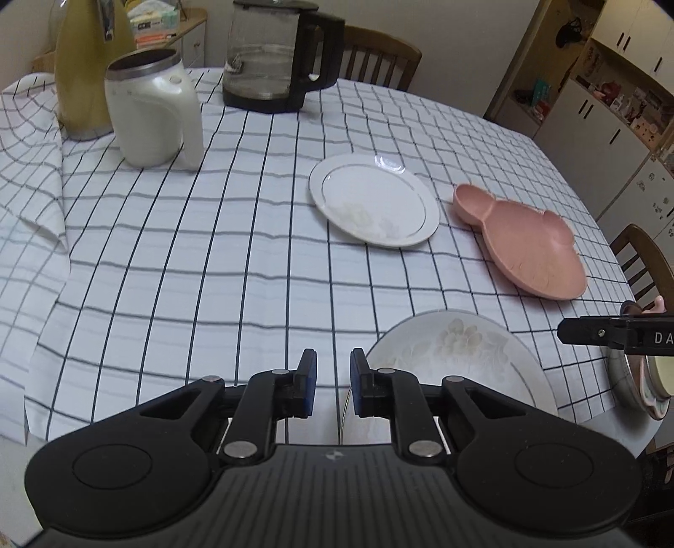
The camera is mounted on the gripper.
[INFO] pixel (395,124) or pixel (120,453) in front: Pixel (120,453)
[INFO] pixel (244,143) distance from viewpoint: 372 mm
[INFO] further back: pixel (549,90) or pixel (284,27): Pixel (549,90)
